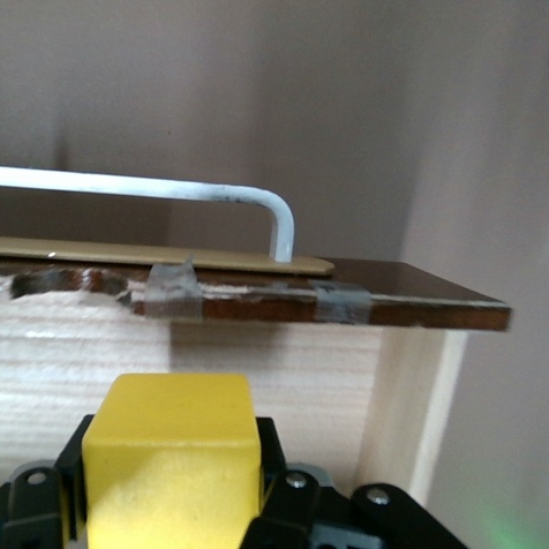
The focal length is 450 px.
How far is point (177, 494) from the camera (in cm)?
12.2
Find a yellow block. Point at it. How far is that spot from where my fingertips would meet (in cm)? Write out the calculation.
Where the fingertips would meet: pixel (181, 441), depth: about 16.4 cm
Yellow block: pixel (173, 449), depth: about 12.0 cm
Forward = object depth - fingertip depth = 12.0 - 16.4 = -4.4 cm
Right of the fingertips: about 0.1 cm
Down from the fingertips: about -1.4 cm
Total distance = sqrt(forward^2 + right^2 + down^2) = sqrt((-4.4)^2 + 0.1^2 + (-1.4)^2) = 4.6 cm
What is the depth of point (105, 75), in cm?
29.6
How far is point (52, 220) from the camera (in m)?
0.32
